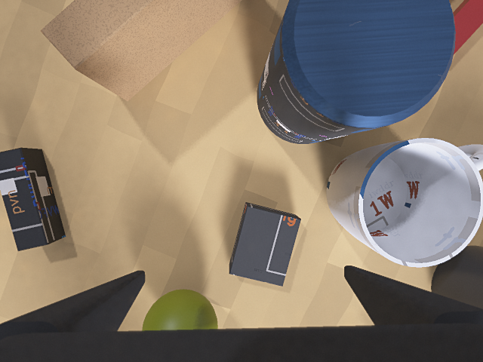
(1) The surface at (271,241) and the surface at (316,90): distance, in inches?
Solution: 5.0 in
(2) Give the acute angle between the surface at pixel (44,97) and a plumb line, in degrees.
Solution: 90 degrees
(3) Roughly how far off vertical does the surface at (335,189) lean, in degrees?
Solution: 5 degrees
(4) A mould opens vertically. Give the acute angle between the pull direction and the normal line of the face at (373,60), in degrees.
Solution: 0 degrees
